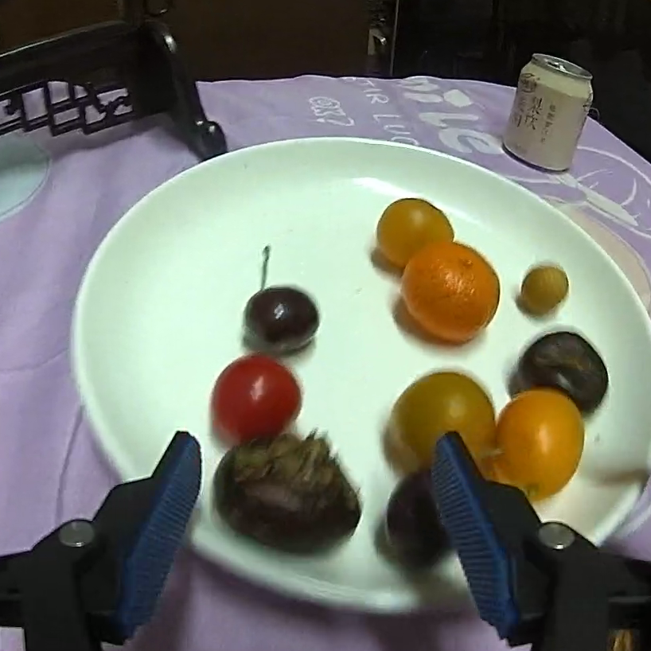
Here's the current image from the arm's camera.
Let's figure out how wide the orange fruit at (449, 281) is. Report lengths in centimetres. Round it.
My estimate is 4 cm.

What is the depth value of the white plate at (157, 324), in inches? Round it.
Maybe 8 in.

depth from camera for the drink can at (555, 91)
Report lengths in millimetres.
The camera is 322 mm from the drink can at (555, 91).

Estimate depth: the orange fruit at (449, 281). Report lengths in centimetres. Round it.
20 cm.

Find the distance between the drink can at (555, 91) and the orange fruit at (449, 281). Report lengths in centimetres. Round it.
About 24 cm.

